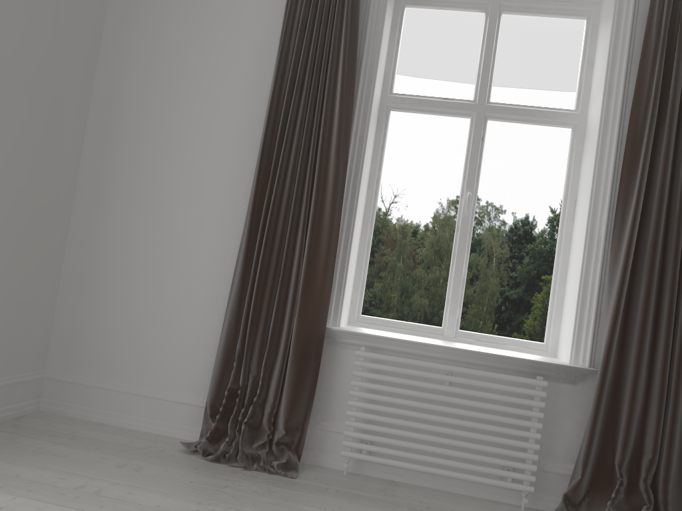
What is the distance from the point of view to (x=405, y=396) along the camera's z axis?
287 centimetres

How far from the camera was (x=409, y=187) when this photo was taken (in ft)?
10.8

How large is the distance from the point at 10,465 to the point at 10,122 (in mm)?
1482

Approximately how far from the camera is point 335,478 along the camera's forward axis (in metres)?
2.73

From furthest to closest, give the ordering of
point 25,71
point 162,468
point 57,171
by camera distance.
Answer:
1. point 57,171
2. point 25,71
3. point 162,468

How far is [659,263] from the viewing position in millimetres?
2645

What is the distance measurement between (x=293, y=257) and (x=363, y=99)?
2.92 feet

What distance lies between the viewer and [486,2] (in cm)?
328

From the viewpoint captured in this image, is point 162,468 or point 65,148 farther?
point 65,148

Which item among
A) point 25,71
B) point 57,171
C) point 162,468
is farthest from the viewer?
point 57,171

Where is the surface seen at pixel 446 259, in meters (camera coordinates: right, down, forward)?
(0.58, 0.02, 3.24)

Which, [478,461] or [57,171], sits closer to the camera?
[478,461]

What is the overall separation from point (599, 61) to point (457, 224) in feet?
3.60

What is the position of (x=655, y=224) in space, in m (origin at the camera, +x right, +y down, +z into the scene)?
(1.39, -0.14, 2.61)

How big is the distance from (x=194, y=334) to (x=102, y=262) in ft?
2.13

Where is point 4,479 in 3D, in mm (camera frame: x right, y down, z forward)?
(-1241, 826, 2177)

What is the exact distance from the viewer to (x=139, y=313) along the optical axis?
310 cm

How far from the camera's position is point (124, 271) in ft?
10.3

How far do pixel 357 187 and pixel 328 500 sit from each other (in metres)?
1.48

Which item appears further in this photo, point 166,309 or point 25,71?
point 166,309

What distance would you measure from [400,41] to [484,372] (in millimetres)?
1900

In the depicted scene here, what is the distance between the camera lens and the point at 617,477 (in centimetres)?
257

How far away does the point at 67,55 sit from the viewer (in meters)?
2.99
